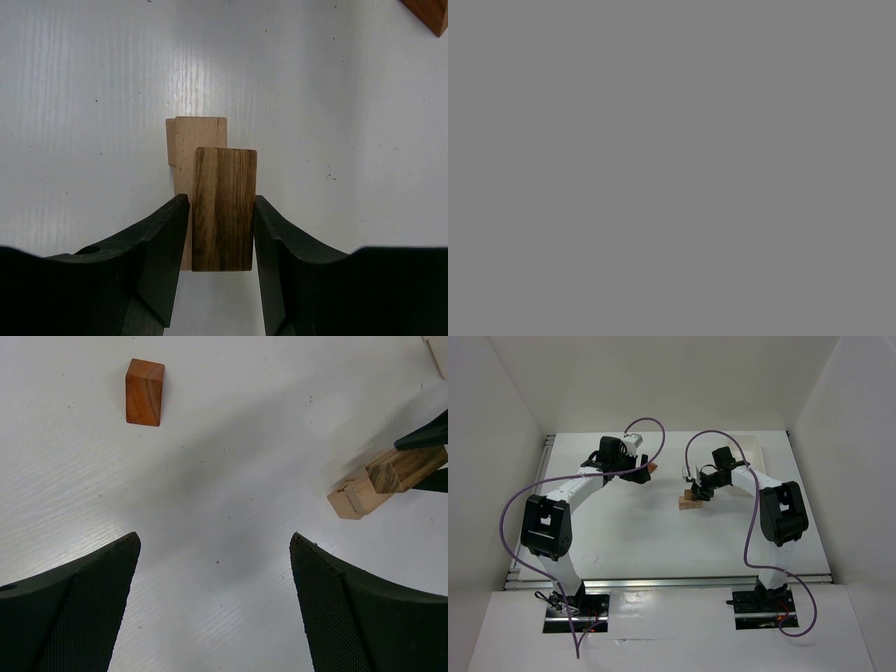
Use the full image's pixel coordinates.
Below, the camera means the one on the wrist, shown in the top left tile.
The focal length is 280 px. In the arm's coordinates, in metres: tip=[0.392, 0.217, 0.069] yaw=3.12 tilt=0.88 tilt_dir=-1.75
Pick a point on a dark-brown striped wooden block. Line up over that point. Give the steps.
Dark-brown striped wooden block: pixel (224, 210)
Going straight down, the gripper lands at: (219, 201)
Error right in the picture ≈ 0.000 m
Error up in the picture ≈ -0.002 m
Picture right, in the arm's axes = (cos(yaw), sin(yaw)) = (cos(3.12), sin(3.12)) = (-1.000, 0.022)
Picture up, in the arm's axes = (-sin(yaw), cos(yaw)) = (-0.022, -1.000)
Move = error right × picture right + error up × picture up = 0.000 × (-1.000, 0.022) + (-0.002) × (-0.022, -1.000) = (0.000, 0.002) m
Goal = tip + move = (0.392, 0.217) + (0.000, 0.002) = (0.392, 0.219) m
Length of the move = √(0.000² + 0.002²) = 0.002 m
Lined up before the move (within 0.02 m)? 0.002 < 0.02, so yes
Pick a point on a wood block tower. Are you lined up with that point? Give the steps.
Wood block tower: pixel (200, 136)
Going straight down, the gripper lands at: (219, 201)
Error right in the picture ≈ -0.010 m
Error up in the picture ≈ 0.036 m
Picture right, in the arm's axes = (cos(yaw), sin(yaw)) = (cos(3.12), sin(3.12)) = (-1.000, 0.022)
Picture up, in the arm's axes = (-sin(yaw), cos(yaw)) = (-0.022, -1.000)
Move = error right × picture right + error up × picture up = -0.010 × (-1.000, 0.022) + 0.036 × (-0.022, -1.000) = (0.009, -0.036) m
Goal = tip + move = (0.392, 0.217) + (0.009, -0.036) = (0.401, 0.181) m
Length of the move = √(0.009² + (-0.036)²) = 0.037 m
Lined up (within 0.02 m)? 0.037 ≥ 0.02, so no
